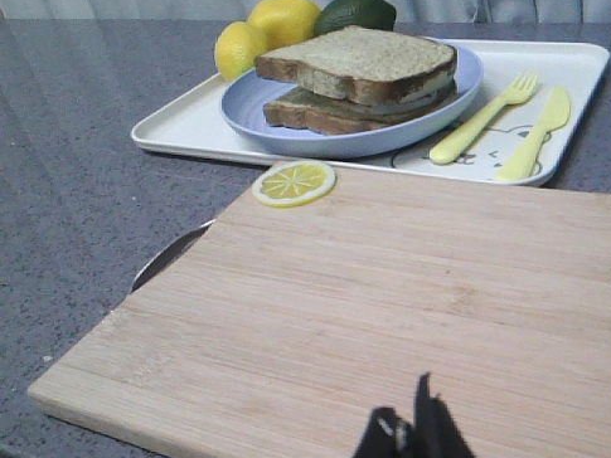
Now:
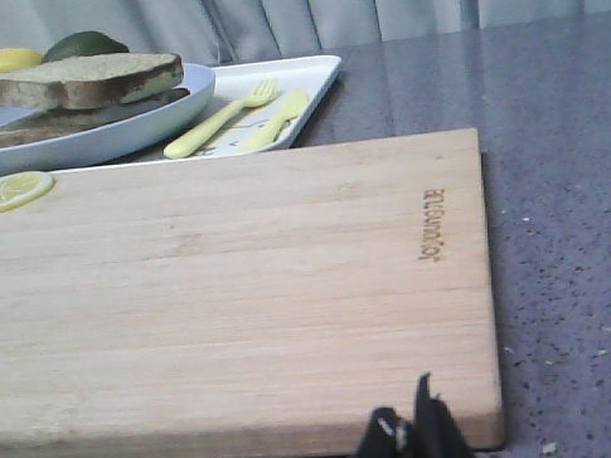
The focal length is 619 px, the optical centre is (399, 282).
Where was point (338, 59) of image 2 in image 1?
[606, 53]
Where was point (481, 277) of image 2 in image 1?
out of view
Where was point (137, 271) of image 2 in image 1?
[421, 323]
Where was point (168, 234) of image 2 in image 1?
[444, 282]
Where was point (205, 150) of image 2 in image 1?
[466, 157]
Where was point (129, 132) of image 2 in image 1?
[402, 134]
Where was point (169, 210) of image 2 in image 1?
[443, 249]
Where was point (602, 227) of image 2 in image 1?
out of view
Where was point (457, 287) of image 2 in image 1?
out of view
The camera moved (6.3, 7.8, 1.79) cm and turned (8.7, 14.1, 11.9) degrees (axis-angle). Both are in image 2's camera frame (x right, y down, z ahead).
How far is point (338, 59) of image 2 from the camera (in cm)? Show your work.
Match in image 1: (606, 53)
Lens distortion: small
With the camera's turn undone = (606, 53) rotated by (-8.7, -14.1, -11.9) degrees = (405, 142)
Disparity in y = 142 - 59 = 83 px
Pixels from centre = 142 - 282 = -140 px
Depth = (focal length * move down - pixels from centre * move ahead) / disparity = (619 * 7.8 - (-140) * 1.79) / 83 = (4828.2 - (-250.6)) / 83 = 5078.8 / 83 = 61.2 cm
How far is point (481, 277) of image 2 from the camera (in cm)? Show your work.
Match in image 1: out of view, so can't triangulate
Depth by eye ~ 23.8 cm
